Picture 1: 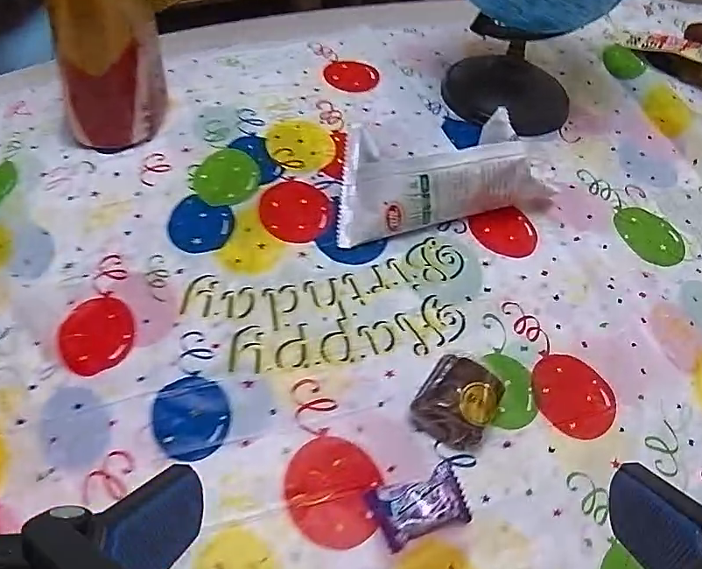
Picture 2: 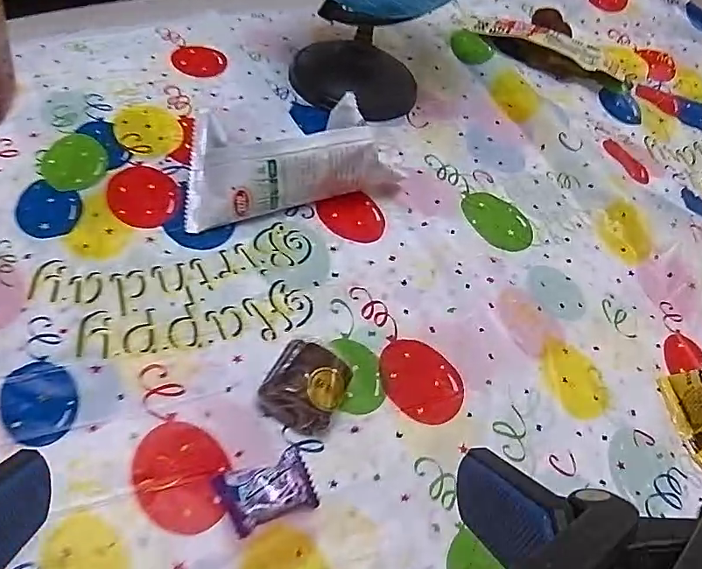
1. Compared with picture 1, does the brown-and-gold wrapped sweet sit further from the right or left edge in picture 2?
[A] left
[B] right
[B]
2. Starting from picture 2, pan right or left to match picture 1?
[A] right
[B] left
[B]
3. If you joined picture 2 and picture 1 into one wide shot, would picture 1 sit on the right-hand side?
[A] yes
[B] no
[B]
